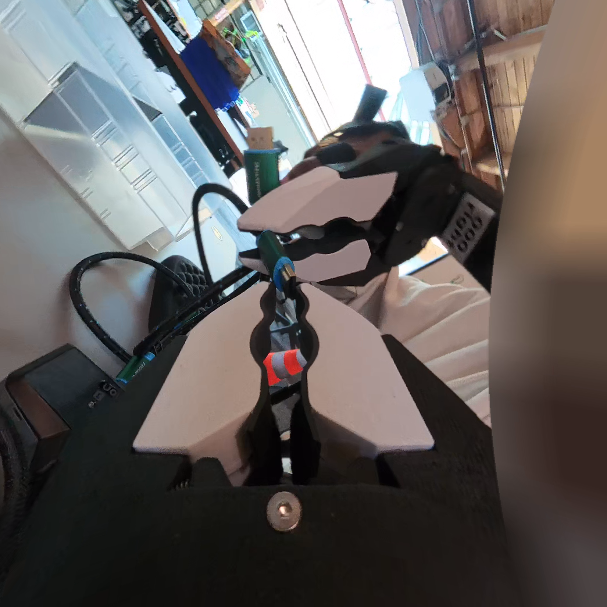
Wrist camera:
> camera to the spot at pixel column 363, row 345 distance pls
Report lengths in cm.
9.1 cm.
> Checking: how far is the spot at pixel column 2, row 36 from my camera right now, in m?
0.221 m or so.
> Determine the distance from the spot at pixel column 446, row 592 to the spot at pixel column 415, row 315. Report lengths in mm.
It comes to 335 mm.
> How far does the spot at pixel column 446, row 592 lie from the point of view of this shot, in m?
Somewhere near 0.042 m.
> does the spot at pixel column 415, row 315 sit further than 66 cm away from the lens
No
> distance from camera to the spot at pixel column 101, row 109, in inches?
Looks like 9.6 in.
